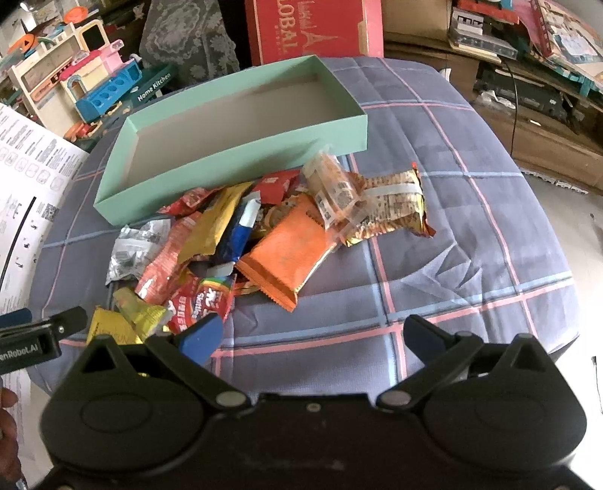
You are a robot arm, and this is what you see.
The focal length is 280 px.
Query: Which is the far one, pixel (338, 481) or pixel (116, 252)?
Result: pixel (116, 252)
Query: Please compute the straight-line distance between pixel (198, 341) and pixel (338, 481). Answer in m. Just the number.
Result: 0.081
Query: Check the photo: how much farther is pixel (472, 205) than pixel (198, 341)? Answer in m. Just the number.
Result: 0.197
